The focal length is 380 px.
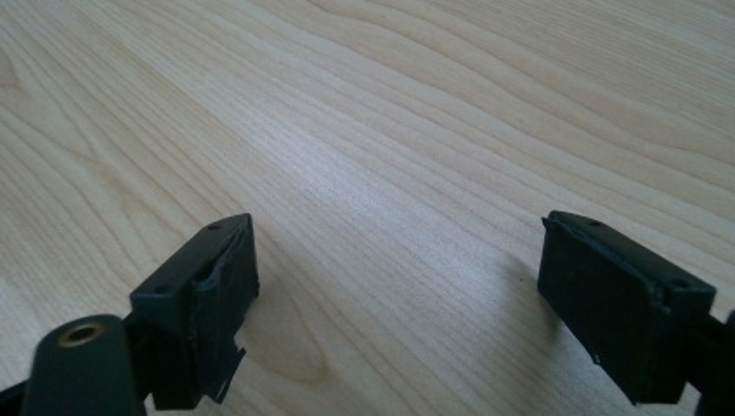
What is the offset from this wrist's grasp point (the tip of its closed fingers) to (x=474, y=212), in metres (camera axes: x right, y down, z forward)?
(0.023, -0.005, 0.001)

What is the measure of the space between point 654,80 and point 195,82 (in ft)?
0.56

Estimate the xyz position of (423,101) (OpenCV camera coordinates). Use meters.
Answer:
(0.020, -0.038, 0.135)

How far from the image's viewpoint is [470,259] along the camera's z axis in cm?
10.6

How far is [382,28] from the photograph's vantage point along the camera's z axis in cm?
15.5

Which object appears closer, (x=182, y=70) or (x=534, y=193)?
(x=534, y=193)

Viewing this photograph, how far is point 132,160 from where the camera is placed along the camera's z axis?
0.12 m

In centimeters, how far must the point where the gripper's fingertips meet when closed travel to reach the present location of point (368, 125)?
3.9

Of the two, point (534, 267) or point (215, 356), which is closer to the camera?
point (215, 356)

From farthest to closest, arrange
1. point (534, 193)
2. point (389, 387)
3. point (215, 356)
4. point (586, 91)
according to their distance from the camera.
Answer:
1. point (586, 91)
2. point (534, 193)
3. point (389, 387)
4. point (215, 356)

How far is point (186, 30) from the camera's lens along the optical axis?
6.07 inches

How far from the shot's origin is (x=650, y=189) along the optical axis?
0.12m

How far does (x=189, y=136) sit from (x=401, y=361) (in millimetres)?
99

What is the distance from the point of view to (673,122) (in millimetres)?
130

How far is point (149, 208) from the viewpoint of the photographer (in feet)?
0.37

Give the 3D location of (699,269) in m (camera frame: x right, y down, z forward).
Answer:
(0.093, 0.017, 0.105)

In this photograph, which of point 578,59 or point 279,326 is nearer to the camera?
point 279,326

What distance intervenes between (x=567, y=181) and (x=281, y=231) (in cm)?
9.0

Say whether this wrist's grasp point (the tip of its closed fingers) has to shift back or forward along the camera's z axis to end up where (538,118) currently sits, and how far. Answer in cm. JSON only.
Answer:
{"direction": "forward", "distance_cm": 1.9}

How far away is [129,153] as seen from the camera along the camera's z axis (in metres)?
0.12

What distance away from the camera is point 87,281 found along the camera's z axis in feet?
0.34

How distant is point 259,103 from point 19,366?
3.88 inches

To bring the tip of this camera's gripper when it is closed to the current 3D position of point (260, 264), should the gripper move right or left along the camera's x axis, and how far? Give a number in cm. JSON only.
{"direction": "left", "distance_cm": 3.8}

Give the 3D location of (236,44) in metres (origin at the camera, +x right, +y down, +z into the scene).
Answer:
(-0.052, -0.065, 0.150)

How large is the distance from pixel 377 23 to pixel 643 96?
0.345 feet

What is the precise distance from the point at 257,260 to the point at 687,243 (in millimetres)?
124

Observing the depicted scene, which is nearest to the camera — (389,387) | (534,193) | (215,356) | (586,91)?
(215,356)
